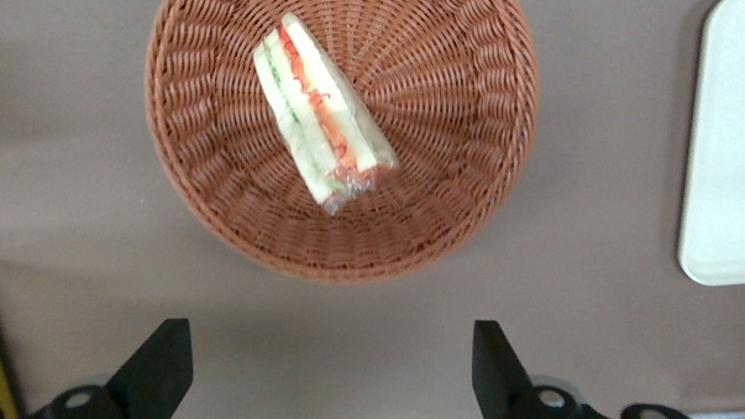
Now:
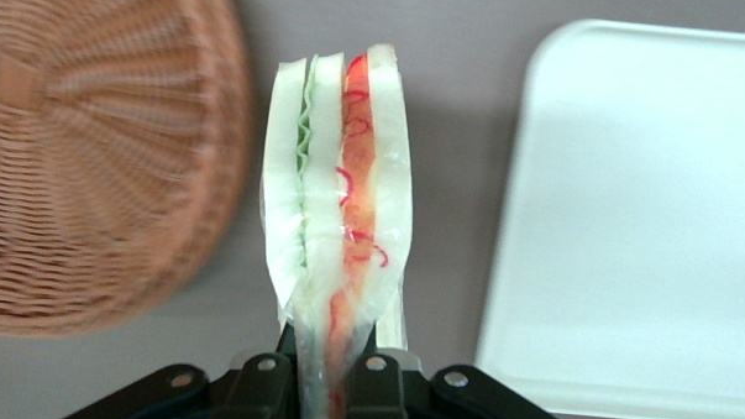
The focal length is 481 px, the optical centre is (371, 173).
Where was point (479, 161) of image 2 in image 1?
[668, 100]
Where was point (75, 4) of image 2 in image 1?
[383, 35]
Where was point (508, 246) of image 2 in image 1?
[694, 160]
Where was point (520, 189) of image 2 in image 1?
[700, 116]
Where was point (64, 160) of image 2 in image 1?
hidden
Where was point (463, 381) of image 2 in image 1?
on the gripper
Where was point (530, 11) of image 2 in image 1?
out of view
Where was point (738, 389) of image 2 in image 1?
out of view
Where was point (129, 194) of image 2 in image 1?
[419, 167]
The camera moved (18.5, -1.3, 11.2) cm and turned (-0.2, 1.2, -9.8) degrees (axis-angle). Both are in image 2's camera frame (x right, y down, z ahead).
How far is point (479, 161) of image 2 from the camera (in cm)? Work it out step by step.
In image 1: (668, 100)
Lens distortion: small
Without the rotation = (668, 100) rotated by (0.2, -1.2, 9.8) degrees = (662, 149)
Shift in x = 662 - 479 = 183 px
Pixels from centre = 662 - 371 = 291 px
Depth = (focal length * move right - pixels from centre * move ahead) / shift = (481 * 18.5 - 291 * 11.2) / 183 = (8898.5 - 3259.2) / 183 = 5639.3 / 183 = 30.8 cm
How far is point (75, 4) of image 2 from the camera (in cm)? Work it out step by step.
In image 1: (383, 35)
Lens distortion: small
Without the rotation = (383, 35) rotated by (0.2, -1.2, 9.8) degrees = (396, 37)
Shift in x = 396 - 75 = 321 px
Pixels from centre = 396 - 371 = 25 px
Depth = (focal length * move right - pixels from centre * move ahead) / shift = (481 * 18.5 - 25 * 11.2) / 321 = (8898.5 - 280) / 321 = 8618.5 / 321 = 26.8 cm
